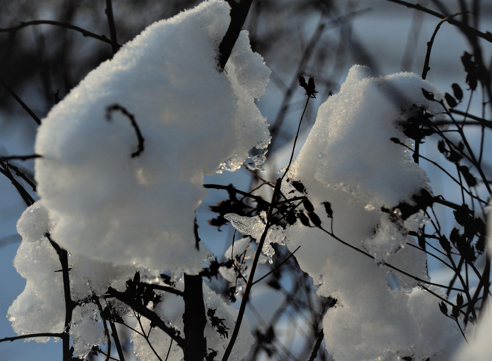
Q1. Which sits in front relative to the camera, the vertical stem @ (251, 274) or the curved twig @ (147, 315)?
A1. vertical stem

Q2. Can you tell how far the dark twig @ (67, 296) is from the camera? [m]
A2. 0.26

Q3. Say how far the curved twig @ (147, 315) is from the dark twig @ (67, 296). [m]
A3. 0.05

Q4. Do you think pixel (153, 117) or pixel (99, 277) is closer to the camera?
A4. pixel (153, 117)

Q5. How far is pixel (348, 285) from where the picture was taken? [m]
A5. 0.24

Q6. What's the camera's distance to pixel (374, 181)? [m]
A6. 0.20

